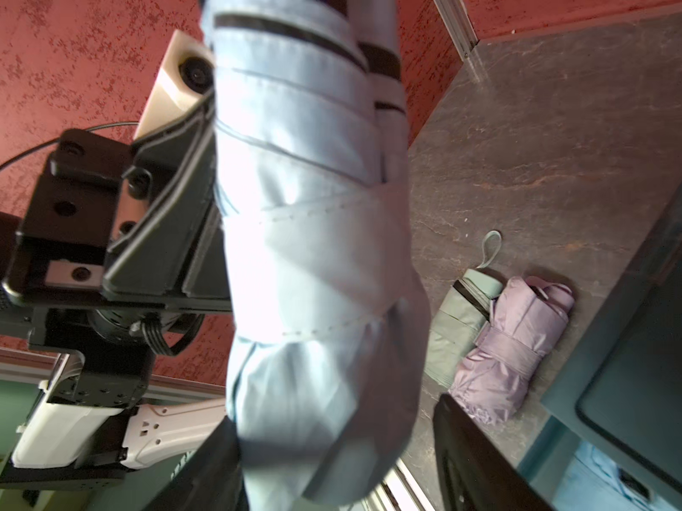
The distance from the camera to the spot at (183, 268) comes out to 11.4 cm.
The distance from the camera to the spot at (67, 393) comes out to 21.2 cm.
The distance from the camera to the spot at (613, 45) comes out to 43.8 cm.
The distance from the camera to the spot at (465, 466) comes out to 7.3 cm.
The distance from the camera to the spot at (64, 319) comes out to 19.2 cm.
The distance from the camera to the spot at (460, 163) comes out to 55.3 cm.
